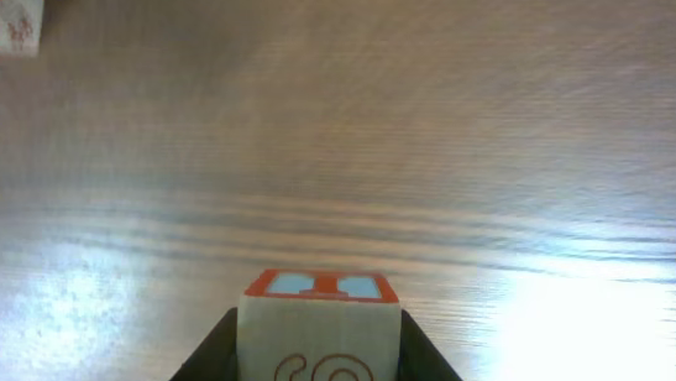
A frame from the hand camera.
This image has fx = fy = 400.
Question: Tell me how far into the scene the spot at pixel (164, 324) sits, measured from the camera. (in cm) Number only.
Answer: 23.1

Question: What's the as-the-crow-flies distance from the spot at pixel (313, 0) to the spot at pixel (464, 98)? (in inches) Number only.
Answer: 3.1

